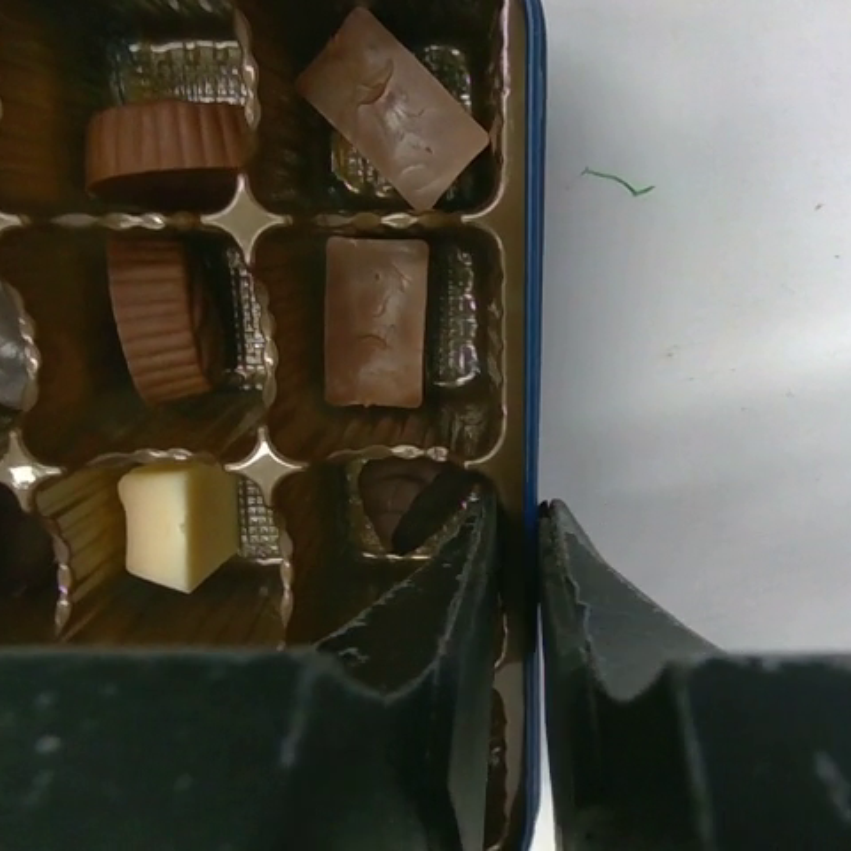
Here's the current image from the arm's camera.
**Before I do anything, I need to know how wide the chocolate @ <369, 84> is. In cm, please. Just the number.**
2.0

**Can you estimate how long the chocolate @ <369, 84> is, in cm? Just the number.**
3.4

